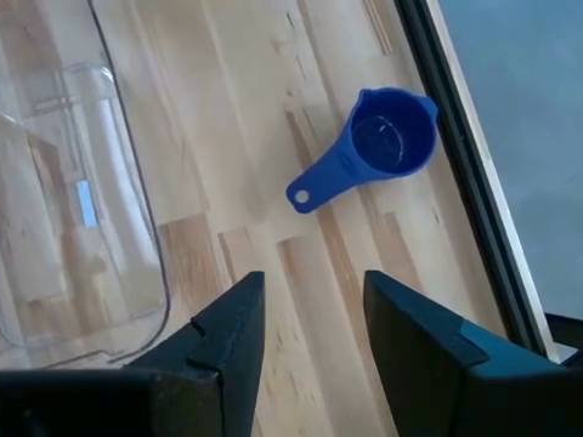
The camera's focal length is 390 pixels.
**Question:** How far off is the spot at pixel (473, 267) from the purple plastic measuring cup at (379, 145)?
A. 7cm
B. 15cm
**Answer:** B

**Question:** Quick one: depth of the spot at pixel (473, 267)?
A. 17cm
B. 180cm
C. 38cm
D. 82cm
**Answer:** C

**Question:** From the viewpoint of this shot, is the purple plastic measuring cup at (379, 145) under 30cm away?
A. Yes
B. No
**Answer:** B

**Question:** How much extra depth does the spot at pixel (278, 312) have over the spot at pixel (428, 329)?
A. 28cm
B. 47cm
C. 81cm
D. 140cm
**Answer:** A

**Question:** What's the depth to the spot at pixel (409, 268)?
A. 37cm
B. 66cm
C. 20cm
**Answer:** A

